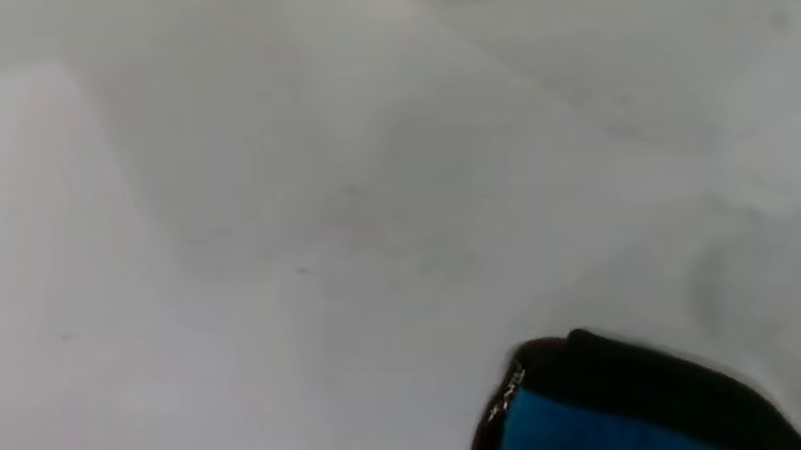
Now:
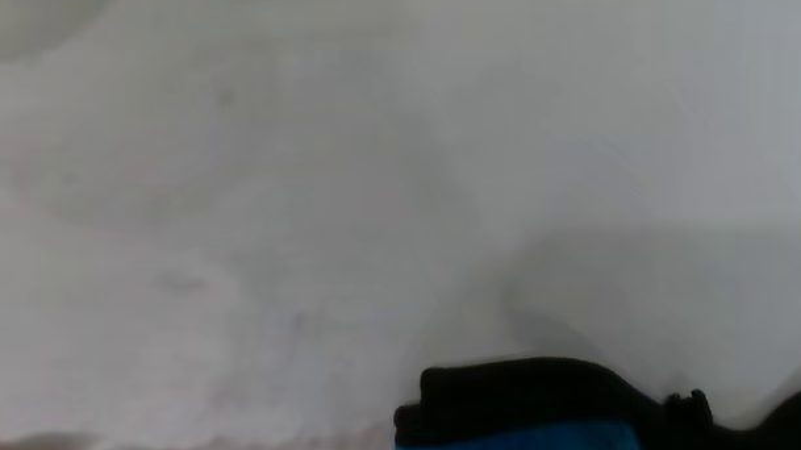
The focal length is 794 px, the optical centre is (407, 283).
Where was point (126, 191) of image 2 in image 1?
[649, 106]
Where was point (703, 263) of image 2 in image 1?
out of view
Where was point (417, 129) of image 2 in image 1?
out of view
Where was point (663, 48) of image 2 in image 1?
out of view
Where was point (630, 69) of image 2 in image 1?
out of view
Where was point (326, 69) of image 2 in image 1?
out of view
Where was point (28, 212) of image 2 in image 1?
[557, 123]
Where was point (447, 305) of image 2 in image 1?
out of view
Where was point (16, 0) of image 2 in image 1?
out of view
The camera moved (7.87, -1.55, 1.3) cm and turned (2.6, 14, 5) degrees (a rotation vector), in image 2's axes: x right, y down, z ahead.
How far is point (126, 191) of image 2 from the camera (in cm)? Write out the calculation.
Match in image 1: (649, 106)
Lens distortion: small
Corrected for the turn = (649, 106) rotated by (-2.6, -14, -5) degrees = (433, 139)
Disparity in x = 433 - 126 = 307 px
Pixels from centre = 433 - 407 = 26 px
Depth = (focal length × move right - pixels from centre × move ahead) / disparity = (794 × 7.87 - 26 × 1.3) / 307 = (6248.78 - 33.8) / 307 = 6214.98 / 307 = 20.2 cm
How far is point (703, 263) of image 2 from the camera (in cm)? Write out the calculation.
Match in image 1: out of view, so can't triangulate
Estimated depth ≈ 22.5 cm
